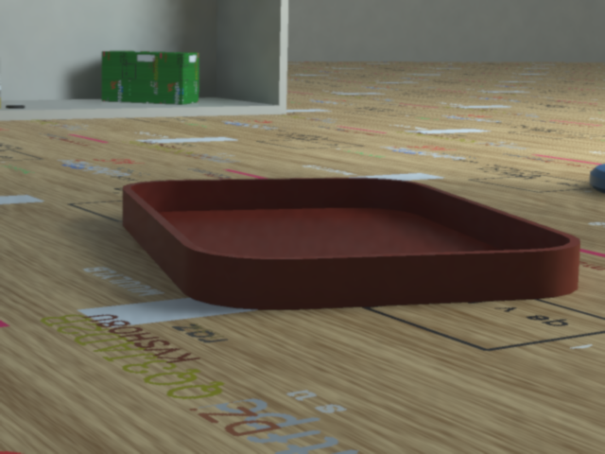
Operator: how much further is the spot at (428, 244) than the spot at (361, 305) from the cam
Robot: The spot at (428, 244) sits 0.160 m further back.
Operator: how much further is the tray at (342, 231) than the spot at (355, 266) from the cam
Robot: The tray at (342, 231) sits 0.205 m further back.
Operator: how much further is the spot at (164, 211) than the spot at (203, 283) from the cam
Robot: The spot at (164, 211) sits 0.264 m further back.
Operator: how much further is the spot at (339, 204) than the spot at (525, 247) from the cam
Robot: The spot at (339, 204) sits 0.185 m further back.
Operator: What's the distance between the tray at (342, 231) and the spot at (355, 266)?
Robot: Around 0.206 m.
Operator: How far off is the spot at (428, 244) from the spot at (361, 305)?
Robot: About 0.169 m, straight-line.
